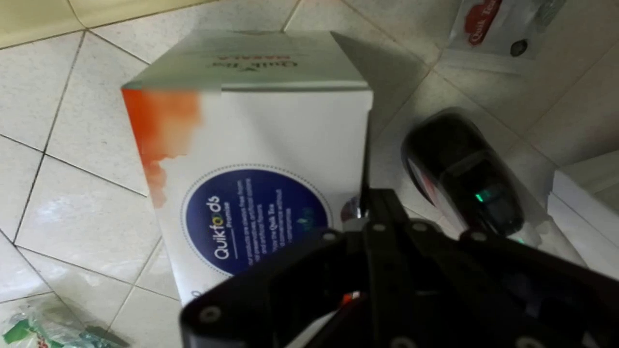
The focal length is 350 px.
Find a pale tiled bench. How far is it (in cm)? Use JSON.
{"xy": [96, 208], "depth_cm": 30.8}
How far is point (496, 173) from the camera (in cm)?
21.8
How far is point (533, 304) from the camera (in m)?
0.10
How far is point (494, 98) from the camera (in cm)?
28.5
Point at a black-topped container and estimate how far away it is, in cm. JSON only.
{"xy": [459, 164], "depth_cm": 22.5}
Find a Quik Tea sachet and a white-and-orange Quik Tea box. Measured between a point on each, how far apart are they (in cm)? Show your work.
Quik Tea sachet: at (491, 36), depth ≈ 25.5 cm
White-and-orange Quik Tea box: at (251, 160), depth ≈ 14.0 cm
Difference across the image ≈ 17.9 cm
Depth difference = 25.5 − 14.0 = 11.5 cm
Straight-line distance = √(difference across the image² + depth difference²) = √(17.9² + 11.5²) = 21.3 cm
